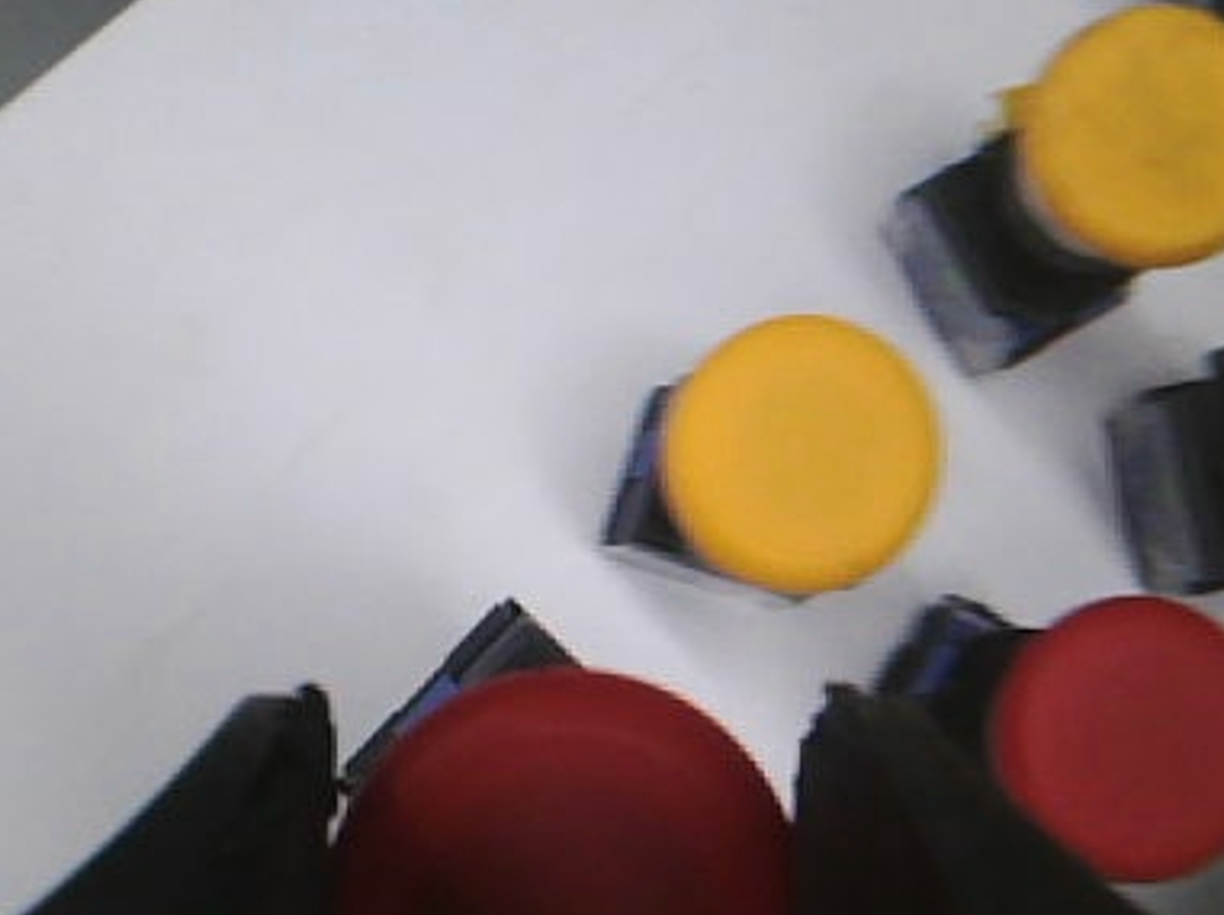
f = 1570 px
### Would shoving the yellow button at <804, 447> rightward bring it closer to the middle of the picture?
No

### Of two statements, 'the yellow button at <804, 447> is left of the centre' and 'the yellow button at <804, 447> is right of the centre', which is true, the second or the first?
The second

